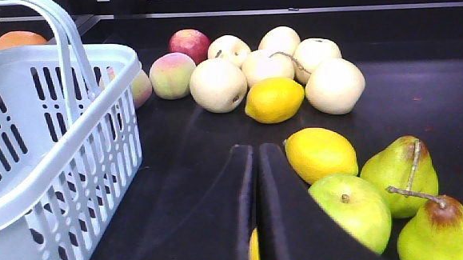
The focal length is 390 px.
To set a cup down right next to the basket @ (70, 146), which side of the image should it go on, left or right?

left

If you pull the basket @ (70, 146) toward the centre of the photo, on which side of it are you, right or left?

right

